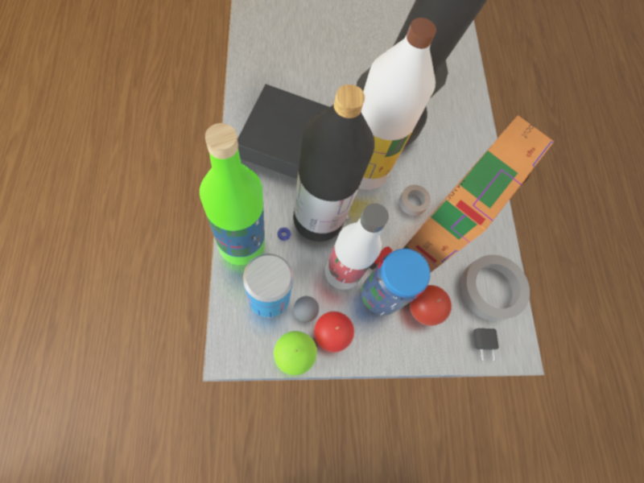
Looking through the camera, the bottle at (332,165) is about 47.4 cm away.
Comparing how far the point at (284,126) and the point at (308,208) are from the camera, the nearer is the point at (308,208).
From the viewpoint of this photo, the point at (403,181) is 75.6 cm away.
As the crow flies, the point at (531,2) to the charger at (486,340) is 202.7 cm.
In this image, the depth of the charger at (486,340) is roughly 65.0 cm.
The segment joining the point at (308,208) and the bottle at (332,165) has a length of 12.7 cm.
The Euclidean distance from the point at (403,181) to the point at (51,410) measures 116.3 cm.
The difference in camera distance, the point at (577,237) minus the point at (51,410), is 39.7 cm.
